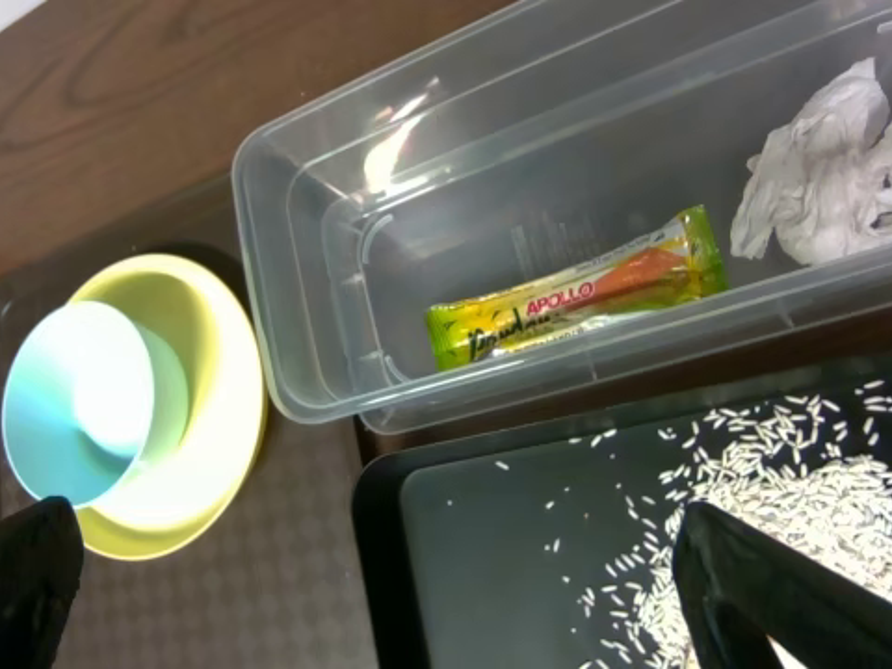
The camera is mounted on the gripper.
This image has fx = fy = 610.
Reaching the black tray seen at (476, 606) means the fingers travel 5 centimetres right, 17 centimetres down and 14 centimetres forward.
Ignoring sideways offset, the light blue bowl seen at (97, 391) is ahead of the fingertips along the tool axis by 28 centimetres.
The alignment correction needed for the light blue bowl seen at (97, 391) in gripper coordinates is 18 centimetres left and 13 centimetres down.
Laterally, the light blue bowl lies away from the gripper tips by 18 centimetres left.
